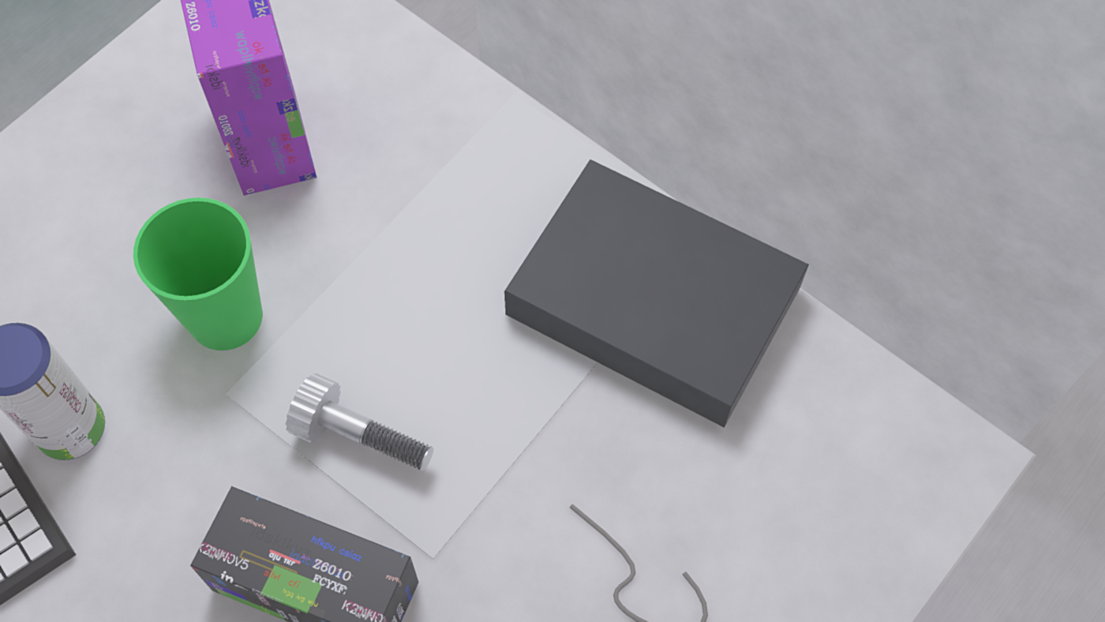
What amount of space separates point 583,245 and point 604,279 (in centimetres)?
3.3

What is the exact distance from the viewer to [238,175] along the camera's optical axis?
107.6cm

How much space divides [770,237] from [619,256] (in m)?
0.618

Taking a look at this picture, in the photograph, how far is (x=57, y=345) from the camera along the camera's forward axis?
3.426 feet

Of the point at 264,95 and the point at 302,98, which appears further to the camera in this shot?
the point at 302,98

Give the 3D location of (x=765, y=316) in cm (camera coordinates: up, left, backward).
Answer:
(-0.4, -15.9, -101.0)

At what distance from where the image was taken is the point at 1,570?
953mm

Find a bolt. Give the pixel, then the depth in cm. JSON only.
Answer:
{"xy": [327, 414], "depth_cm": 98.4}

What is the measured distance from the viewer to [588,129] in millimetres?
1726

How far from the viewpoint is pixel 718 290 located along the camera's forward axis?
3.344ft

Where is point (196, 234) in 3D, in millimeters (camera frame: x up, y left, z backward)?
(57, 264, -1003)

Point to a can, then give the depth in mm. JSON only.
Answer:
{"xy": [46, 395], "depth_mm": 909}

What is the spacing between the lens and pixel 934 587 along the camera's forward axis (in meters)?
0.967

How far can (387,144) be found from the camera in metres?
1.126

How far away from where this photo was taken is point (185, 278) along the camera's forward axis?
3.383 feet

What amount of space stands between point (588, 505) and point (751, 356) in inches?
6.39

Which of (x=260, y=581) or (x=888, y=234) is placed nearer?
(x=260, y=581)

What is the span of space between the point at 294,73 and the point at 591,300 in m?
0.348
